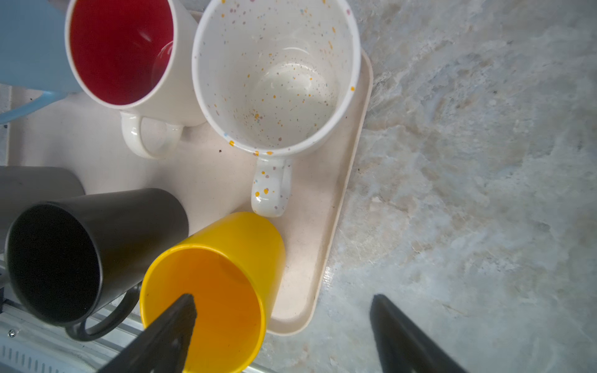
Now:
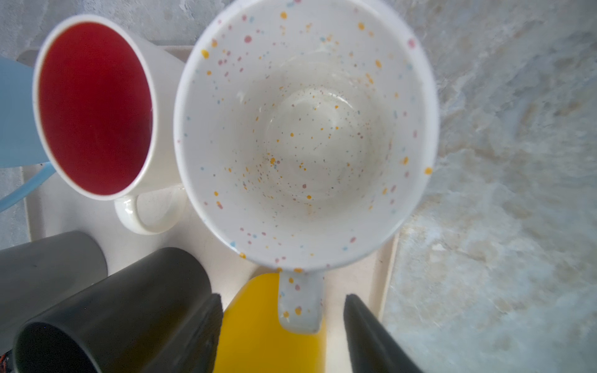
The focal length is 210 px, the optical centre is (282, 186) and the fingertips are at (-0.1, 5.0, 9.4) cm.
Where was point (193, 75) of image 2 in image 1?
[212, 12]
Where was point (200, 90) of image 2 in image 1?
[214, 27]
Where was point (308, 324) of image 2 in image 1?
[273, 203]
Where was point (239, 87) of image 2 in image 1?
[240, 37]
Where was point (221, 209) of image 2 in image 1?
[218, 116]
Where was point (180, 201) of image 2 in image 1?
[173, 140]
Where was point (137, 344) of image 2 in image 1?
[127, 242]
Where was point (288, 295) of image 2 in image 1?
[260, 181]
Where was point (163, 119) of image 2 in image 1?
[180, 48]
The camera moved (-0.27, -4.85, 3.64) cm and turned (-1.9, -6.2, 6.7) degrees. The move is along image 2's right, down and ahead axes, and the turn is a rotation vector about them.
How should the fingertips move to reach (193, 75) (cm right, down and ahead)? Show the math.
Same point in image 1: (212, 12)
Lens distortion: small, but non-square pixels can throw off triangulation
Depth by eye ≈ 7.6 cm
Right of the camera ≈ -3.2 cm
Down from the camera ≈ -3.8 cm
Offset = (right, down, depth) − fingertips = (-3.2, -3.8, 7.6) − (-0.1, 5.0, 9.4) = (-3.1, -8.8, -1.8) cm
Would closing now pinch that exact spot? no
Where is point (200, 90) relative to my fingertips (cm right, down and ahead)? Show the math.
Same point in image 1: (214, 27)
Lens distortion: small, but non-square pixels can throw off triangulation
Depth by eye ≈ 8.1 cm
Right of the camera ≈ -3.2 cm
Down from the camera ≈ -3.5 cm
Offset = (right, down, depth) − fingertips = (-3.2, -3.5, 8.1) − (-0.1, 5.0, 9.4) = (-3.1, -8.5, -1.3) cm
Would closing now pinch that exact spot? no
